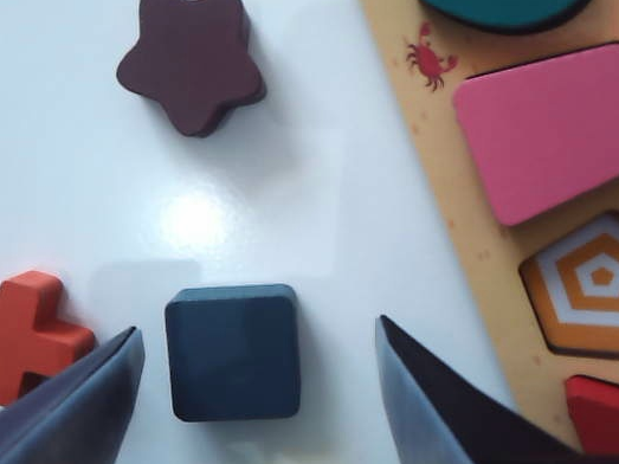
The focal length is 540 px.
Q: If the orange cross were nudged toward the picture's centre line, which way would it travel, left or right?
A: right
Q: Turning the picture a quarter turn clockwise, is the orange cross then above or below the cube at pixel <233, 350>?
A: above
